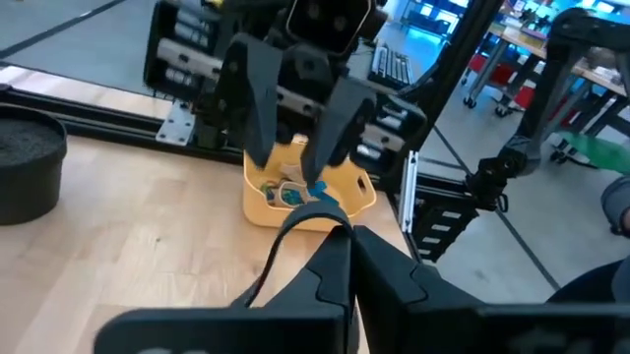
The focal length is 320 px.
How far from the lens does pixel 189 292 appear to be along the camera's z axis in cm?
37.1

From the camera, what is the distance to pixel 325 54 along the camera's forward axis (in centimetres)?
21.1

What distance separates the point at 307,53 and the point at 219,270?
30.6 cm

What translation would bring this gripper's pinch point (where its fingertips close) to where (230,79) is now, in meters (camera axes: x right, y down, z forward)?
(-0.060, -0.077, 0.073)

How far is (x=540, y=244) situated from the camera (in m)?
2.289

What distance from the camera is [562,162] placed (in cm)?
393.3

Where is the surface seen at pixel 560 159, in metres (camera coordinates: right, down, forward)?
(2.877, -0.243, 3.735)

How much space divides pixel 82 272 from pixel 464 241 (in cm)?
209.0

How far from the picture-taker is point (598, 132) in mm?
3551

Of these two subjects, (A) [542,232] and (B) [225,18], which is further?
(A) [542,232]

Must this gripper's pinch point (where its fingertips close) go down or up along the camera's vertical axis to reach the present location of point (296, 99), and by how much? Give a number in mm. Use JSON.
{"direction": "up", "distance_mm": 71}

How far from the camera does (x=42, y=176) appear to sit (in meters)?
0.349

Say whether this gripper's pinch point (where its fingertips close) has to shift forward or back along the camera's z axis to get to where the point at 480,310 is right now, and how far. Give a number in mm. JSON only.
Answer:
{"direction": "back", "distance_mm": 73}

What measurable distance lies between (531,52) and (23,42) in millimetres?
4935

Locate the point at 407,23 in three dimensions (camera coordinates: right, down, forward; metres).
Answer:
(1.337, -2.352, 4.738)

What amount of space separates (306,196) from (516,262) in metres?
2.033

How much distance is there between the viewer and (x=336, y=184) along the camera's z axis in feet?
1.934

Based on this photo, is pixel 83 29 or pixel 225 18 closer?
pixel 225 18

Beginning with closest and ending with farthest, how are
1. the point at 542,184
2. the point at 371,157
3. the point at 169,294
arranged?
the point at 371,157 < the point at 169,294 < the point at 542,184

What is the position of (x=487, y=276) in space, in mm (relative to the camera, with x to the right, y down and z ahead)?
(983, 558, 1828)

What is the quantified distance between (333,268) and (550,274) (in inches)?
99.77

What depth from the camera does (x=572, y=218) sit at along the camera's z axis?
2770mm

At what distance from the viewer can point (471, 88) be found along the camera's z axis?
4.352 meters

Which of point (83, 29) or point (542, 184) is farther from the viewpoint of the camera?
point (542, 184)

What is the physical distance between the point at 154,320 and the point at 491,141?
413.1 centimetres

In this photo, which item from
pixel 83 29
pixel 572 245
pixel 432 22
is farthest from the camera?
pixel 432 22

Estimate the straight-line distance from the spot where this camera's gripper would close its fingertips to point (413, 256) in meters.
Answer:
0.467
